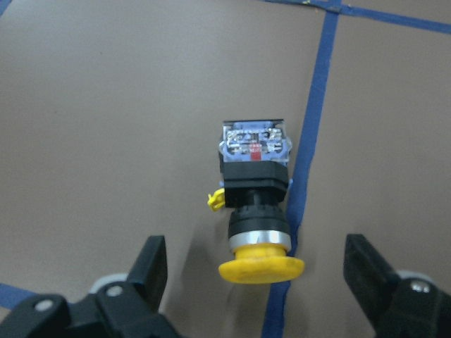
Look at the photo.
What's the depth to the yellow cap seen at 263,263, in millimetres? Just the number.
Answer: 136
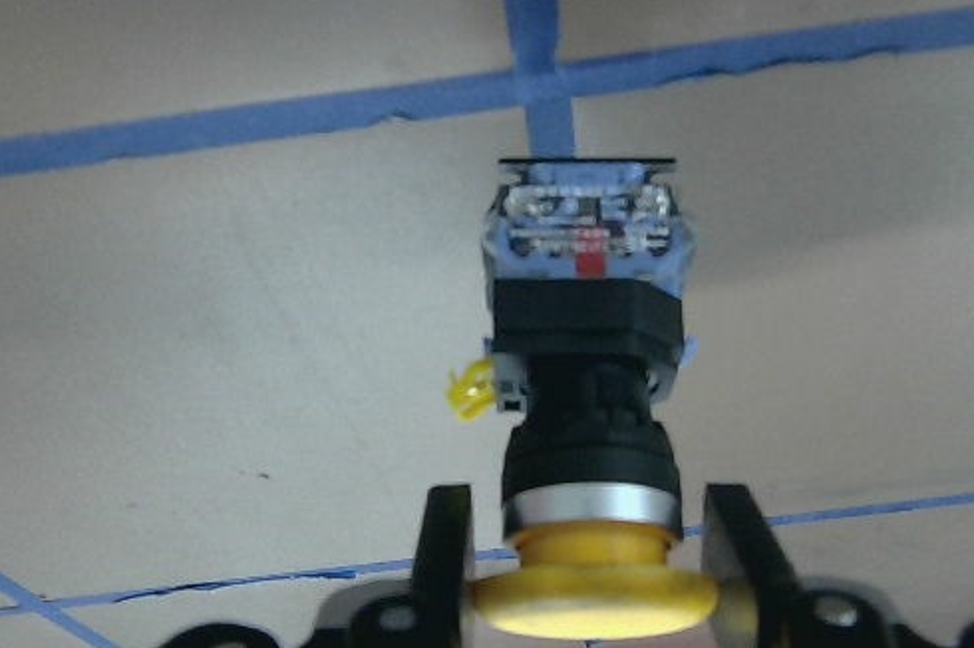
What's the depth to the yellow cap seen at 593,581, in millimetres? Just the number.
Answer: 133
